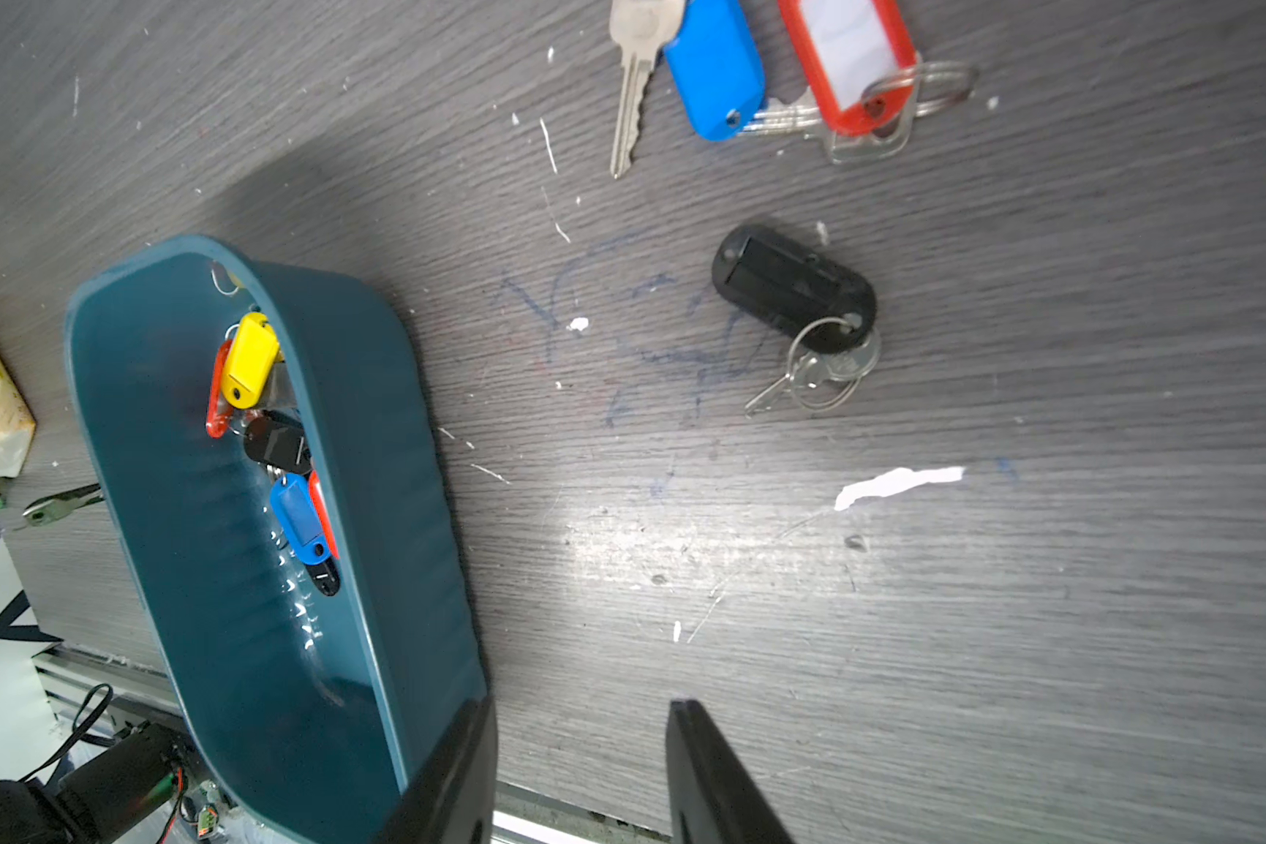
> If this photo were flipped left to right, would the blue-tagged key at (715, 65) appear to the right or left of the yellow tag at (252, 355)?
left
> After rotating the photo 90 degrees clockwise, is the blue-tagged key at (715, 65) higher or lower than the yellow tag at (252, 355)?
lower
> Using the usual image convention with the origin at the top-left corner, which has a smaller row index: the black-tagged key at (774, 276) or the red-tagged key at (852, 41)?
the red-tagged key
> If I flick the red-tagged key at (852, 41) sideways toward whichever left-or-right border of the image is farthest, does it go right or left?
left
